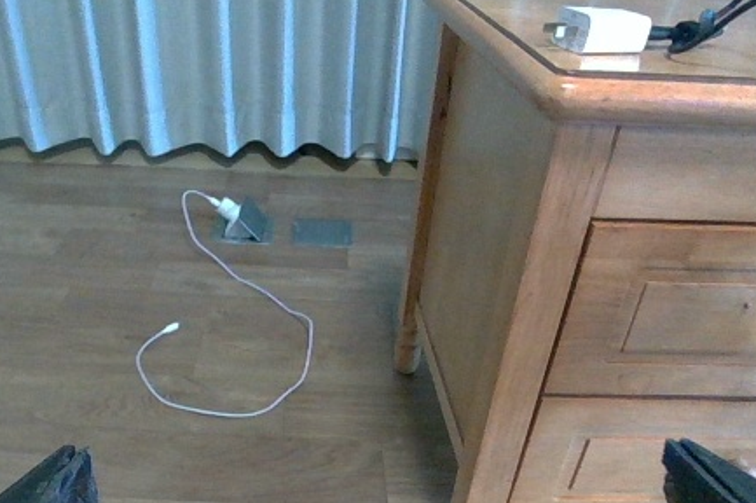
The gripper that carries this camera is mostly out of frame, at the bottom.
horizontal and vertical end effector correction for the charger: 0.18 m right, 0.02 m up
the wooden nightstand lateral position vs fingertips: 0.15 m right
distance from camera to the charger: 0.44 m
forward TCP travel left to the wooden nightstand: 0.40 m
